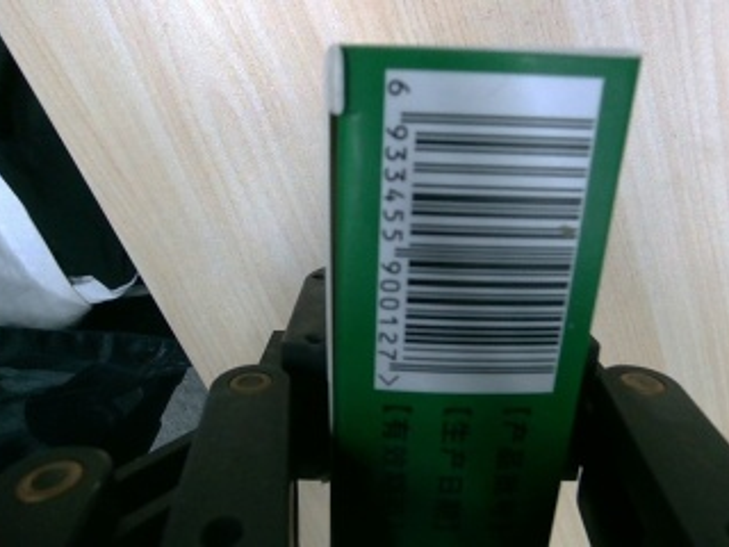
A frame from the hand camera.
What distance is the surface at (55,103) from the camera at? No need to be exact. 7 inches
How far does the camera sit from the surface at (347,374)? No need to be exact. 3 inches
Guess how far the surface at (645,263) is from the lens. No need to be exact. 7 inches
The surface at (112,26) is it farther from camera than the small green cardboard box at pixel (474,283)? yep
